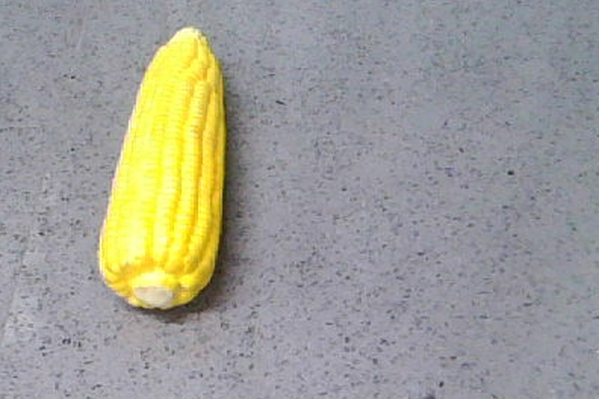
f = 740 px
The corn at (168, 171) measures 1.9 inches across.
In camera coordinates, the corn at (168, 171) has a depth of 12.7 inches.
